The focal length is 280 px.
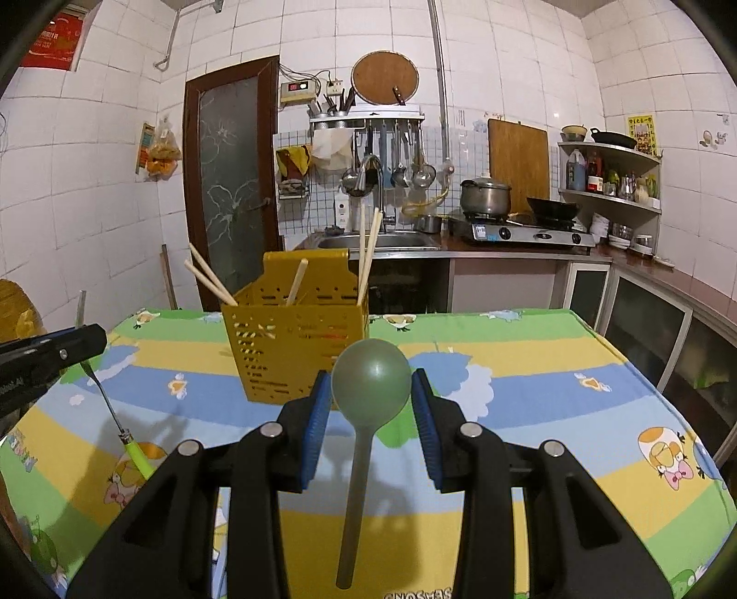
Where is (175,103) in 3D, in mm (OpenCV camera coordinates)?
(-1256, -1287, 1162)

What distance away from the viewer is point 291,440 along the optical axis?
7.3 centimetres

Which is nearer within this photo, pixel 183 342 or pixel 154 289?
pixel 183 342

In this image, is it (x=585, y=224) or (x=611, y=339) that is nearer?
(x=611, y=339)

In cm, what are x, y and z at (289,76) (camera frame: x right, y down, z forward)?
(-45.2, -127.2, 117.3)

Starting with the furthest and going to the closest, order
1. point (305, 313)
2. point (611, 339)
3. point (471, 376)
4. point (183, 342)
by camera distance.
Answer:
point (611, 339)
point (183, 342)
point (471, 376)
point (305, 313)

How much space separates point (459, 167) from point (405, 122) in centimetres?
39.3

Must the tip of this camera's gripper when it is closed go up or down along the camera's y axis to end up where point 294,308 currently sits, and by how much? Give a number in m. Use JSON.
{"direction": "up", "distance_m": 0.030}

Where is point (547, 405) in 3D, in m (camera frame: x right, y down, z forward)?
(0.217, 0.126, 0.281)

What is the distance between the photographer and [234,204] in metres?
1.477

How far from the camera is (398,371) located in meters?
0.122

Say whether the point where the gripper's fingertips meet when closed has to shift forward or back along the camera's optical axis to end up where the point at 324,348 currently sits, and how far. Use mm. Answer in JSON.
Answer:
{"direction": "forward", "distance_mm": 149}

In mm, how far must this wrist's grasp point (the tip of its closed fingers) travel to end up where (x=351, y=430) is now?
181

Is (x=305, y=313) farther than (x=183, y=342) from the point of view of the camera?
No

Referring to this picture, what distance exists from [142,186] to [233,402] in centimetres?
174.3

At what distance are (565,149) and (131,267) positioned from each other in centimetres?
277.3

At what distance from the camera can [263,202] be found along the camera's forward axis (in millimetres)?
1466

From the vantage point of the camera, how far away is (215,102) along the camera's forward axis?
121.6 centimetres

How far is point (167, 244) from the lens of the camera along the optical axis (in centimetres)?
152.5

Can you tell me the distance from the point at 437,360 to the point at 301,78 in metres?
1.614

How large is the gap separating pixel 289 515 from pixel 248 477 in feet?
0.621

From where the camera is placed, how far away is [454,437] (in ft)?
0.241

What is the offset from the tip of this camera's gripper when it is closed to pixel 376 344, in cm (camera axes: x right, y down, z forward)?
(0.2, -1.7, 0.1)

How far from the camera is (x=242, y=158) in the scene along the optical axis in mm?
1372

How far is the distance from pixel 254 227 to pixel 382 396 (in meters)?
1.643

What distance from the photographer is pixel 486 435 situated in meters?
0.070

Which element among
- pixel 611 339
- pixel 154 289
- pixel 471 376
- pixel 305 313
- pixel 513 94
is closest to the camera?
pixel 305 313
